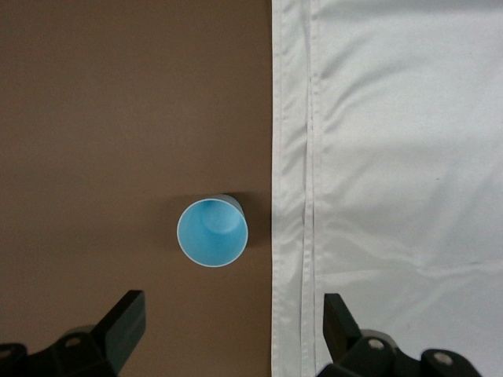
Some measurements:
Prompt: sideways move needed to align with the small light-blue plastic cup at x=212, y=231?
a) right: 4.6 centimetres
b) left: 4.6 centimetres
Response: b)

Prompt: sideways move needed to align with the cloth at x=388, y=93?
a) left: 17.7 centimetres
b) right: 17.7 centimetres
Response: b)

Prompt: How far in front of the end effector tip, along its axis, is the cloth at x=388, y=93?
a) 11.0 centimetres
b) 2.6 centimetres
c) 22.7 centimetres
d) 5.3 centimetres
Response: c)

Prompt: Along the direction of approach, how far does the small light-blue plastic cup at x=212, y=231 lie ahead of the tips?
a) 24.6 centimetres
b) 8.0 centimetres
c) 14.0 centimetres
d) 43.1 centimetres
Response: a)

